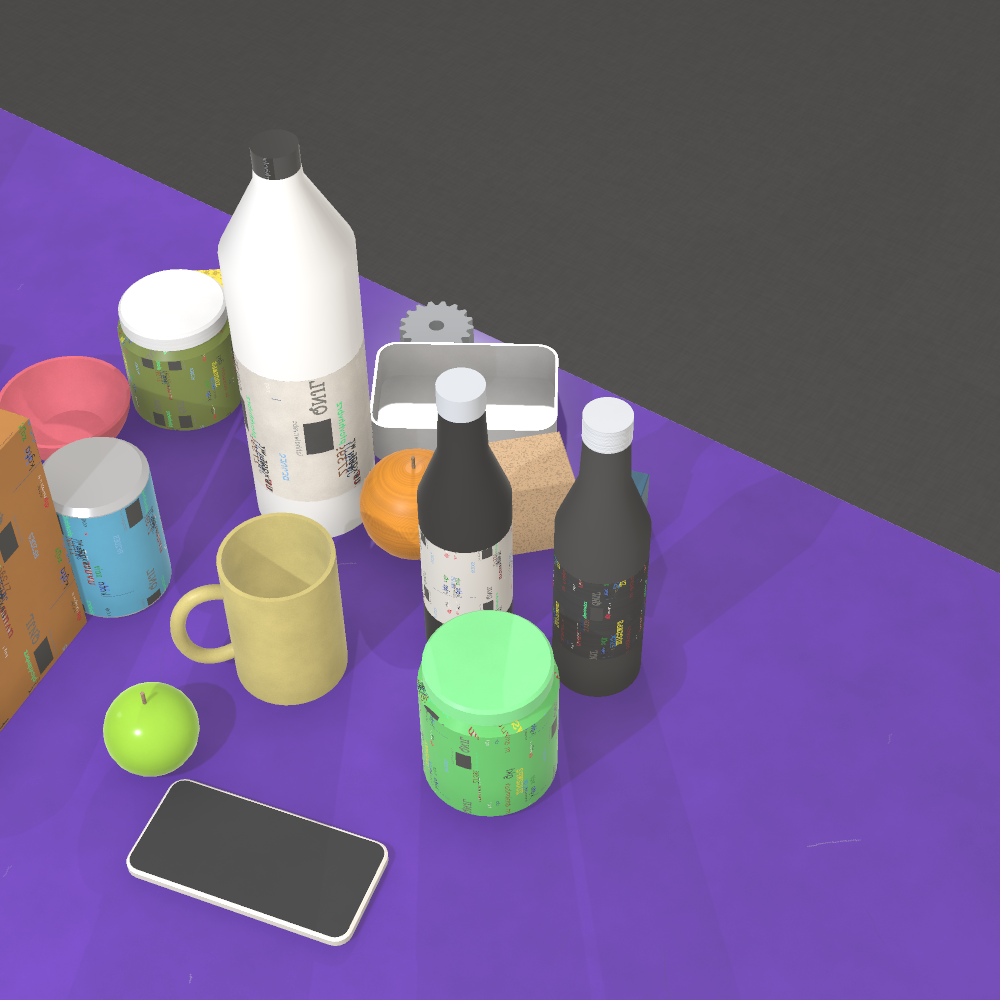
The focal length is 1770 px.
Tell me how wide the jar seen at x=489, y=712 is.
(A) 8.4 in
(B) 5.3 in
(C) 3.3 in
(D) 2.1 in
(C) 3.3 in
How far into the scene is the bowl, counting from the camera?
(A) 103.0 in
(B) 27.8 in
(C) 53.5 in
(C) 53.5 in
How long is the phone in reality?
(A) 10.1 in
(B) 5.9 in
(B) 5.9 in
In the real world, how long is the jar seen at x=489, y=712?
(A) 3.3 in
(B) 7.9 in
(C) 5.1 in
(C) 5.1 in
